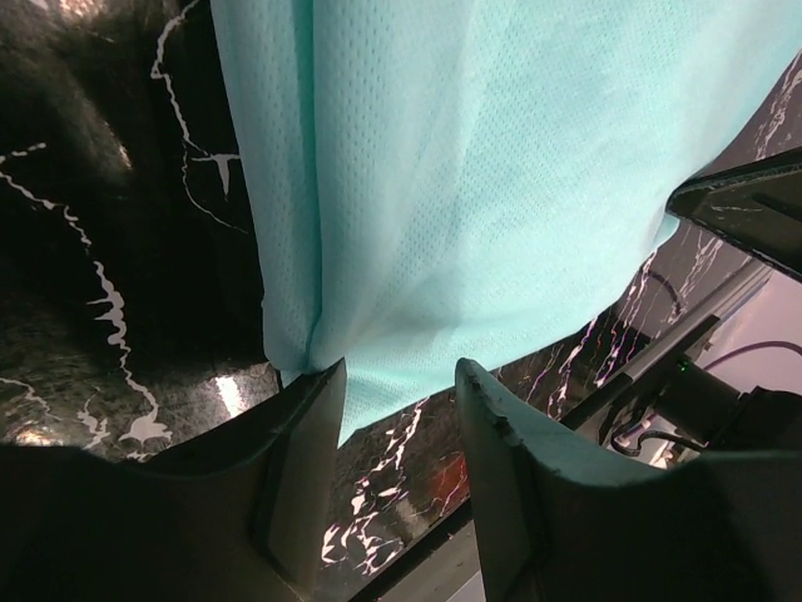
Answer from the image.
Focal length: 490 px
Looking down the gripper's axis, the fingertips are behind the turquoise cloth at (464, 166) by 0.021 metres.
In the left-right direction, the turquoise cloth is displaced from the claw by 0.017 metres right.
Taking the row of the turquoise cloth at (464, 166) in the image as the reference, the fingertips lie below it.
